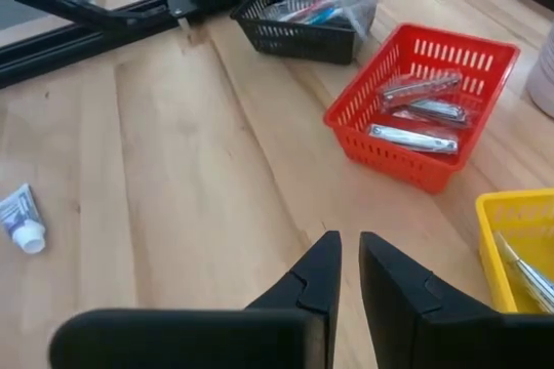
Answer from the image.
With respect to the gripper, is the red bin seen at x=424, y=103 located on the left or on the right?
right
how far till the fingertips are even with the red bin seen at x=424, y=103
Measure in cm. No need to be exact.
23 centimeters
